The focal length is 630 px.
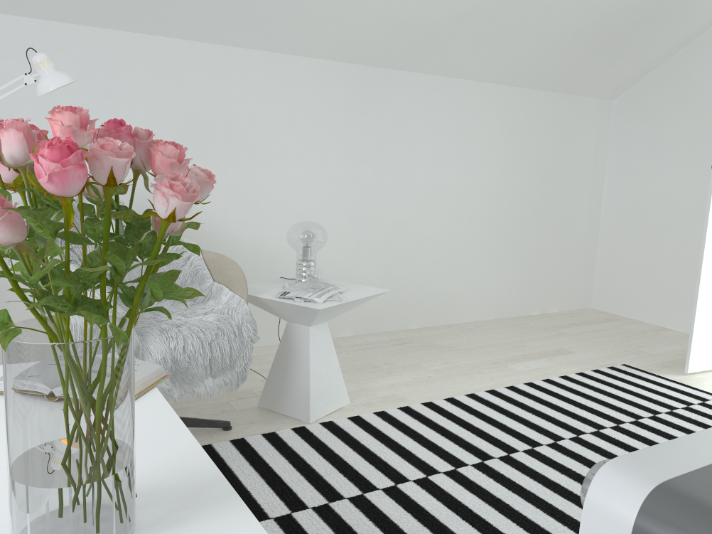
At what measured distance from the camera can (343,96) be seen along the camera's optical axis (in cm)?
362

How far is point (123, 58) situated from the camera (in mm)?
2995

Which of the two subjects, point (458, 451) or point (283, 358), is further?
point (283, 358)

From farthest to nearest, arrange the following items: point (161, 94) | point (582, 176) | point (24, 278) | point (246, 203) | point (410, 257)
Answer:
point (582, 176), point (410, 257), point (246, 203), point (161, 94), point (24, 278)

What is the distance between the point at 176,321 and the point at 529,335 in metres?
2.64

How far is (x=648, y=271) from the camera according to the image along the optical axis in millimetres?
4616

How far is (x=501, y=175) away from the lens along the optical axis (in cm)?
435

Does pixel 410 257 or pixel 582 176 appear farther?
pixel 582 176

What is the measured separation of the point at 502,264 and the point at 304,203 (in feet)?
5.39

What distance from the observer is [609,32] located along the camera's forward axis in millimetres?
3927

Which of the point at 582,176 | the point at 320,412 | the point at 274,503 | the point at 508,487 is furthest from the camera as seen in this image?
the point at 582,176

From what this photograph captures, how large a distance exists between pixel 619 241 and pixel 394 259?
196 cm

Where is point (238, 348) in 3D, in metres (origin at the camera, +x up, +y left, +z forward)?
(-0.30, 0.43, 2.32)

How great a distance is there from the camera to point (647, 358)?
3722mm

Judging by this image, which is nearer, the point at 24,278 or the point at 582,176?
the point at 24,278

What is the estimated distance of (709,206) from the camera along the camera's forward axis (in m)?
3.29

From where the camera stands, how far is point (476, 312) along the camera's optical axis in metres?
4.43

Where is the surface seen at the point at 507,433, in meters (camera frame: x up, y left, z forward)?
(-0.68, -0.62, 2.57)

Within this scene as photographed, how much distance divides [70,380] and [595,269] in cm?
479

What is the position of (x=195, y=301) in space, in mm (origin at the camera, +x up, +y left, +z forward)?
(-133, 626, 2463)

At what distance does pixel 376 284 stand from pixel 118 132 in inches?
124

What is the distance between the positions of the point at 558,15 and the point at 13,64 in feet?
9.45

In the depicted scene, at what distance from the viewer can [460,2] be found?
3.34 m
